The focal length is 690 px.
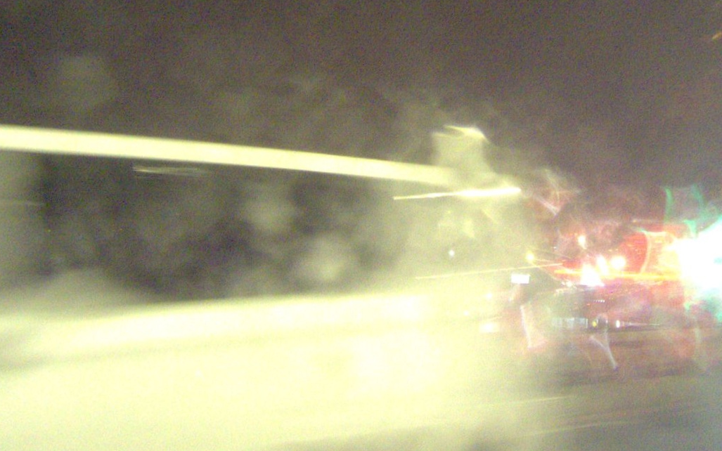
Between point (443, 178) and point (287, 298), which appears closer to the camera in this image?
point (287, 298)

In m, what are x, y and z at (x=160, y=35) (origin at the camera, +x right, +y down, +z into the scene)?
(-0.70, -0.64, 2.50)

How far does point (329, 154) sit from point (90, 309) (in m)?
1.14

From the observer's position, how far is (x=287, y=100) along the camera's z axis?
2.75 m

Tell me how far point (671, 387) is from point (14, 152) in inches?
303

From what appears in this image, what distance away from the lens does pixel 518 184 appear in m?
3.46

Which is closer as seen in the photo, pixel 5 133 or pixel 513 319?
pixel 5 133

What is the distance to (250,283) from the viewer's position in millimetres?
2635

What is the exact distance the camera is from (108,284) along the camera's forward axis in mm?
2439

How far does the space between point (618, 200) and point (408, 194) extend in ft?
3.57

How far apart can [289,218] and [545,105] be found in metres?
1.53

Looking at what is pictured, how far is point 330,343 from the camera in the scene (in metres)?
2.73

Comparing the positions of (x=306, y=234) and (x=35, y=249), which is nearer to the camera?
(x=35, y=249)

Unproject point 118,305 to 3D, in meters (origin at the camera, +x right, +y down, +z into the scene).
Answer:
(-0.84, 0.27, 2.42)

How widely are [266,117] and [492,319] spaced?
52.3 inches

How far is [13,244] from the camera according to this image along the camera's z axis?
2596 millimetres

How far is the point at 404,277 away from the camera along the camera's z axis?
293 centimetres

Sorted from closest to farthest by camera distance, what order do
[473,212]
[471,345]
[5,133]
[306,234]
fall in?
[5,133] → [306,234] → [471,345] → [473,212]

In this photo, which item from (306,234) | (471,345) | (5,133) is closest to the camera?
(5,133)

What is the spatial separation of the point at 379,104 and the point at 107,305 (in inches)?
51.1

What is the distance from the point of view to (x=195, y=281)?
246cm

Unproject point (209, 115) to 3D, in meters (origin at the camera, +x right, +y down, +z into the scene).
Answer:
(-0.56, -0.39, 2.63)

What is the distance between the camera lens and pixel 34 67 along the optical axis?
2.31 metres
